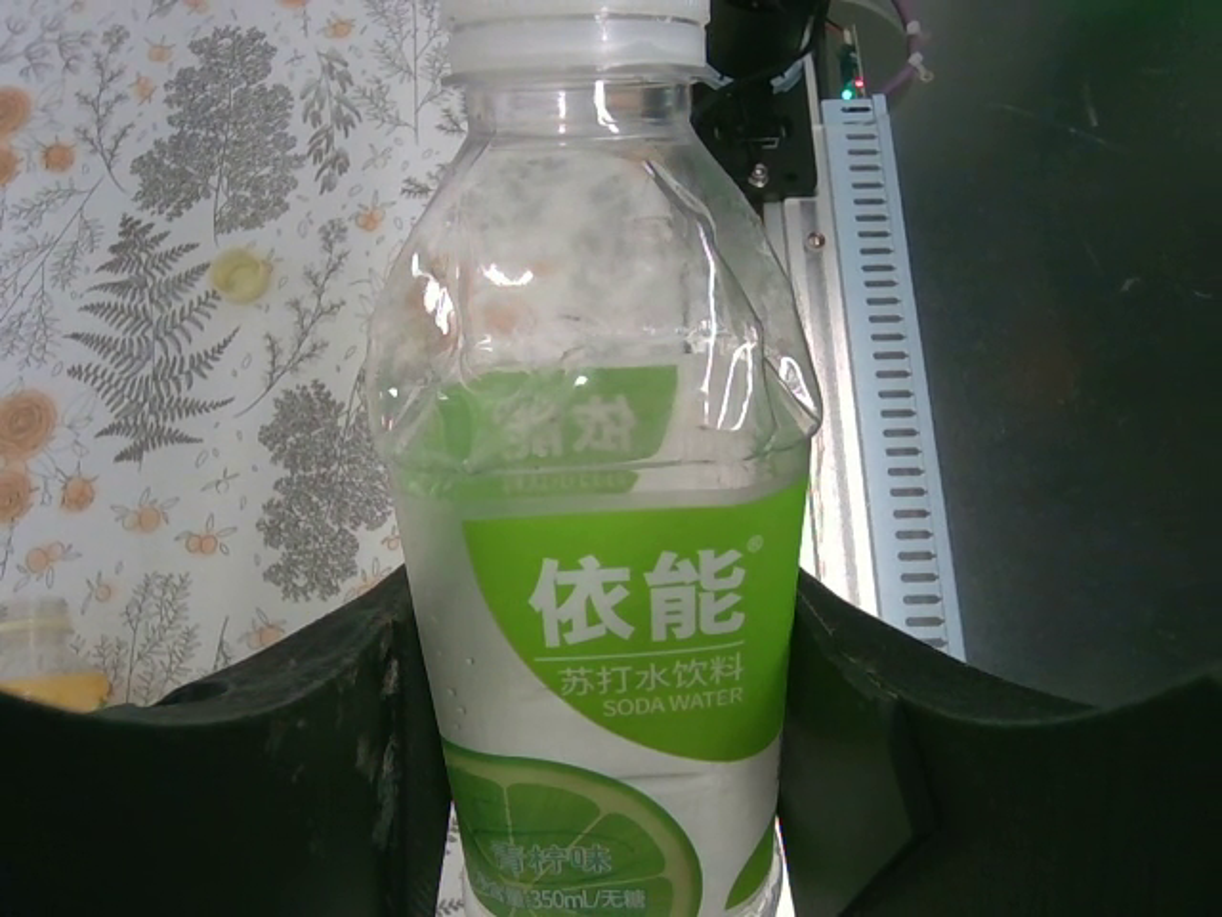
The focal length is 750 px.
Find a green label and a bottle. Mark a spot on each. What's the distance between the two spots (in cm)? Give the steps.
Green label: at (652, 616), depth ≈ 9.0 cm
Bottle: at (592, 390), depth ≈ 8.2 cm
Difference across the image ≈ 2.7 cm
Depth difference = 9.0 - 8.2 = 0.8 cm
Total distance = √(difference across the image² + depth difference²) = √(2.7² + 0.8²) = 2.8 cm
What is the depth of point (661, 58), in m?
0.09
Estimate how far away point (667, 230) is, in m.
0.09
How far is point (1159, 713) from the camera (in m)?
0.04
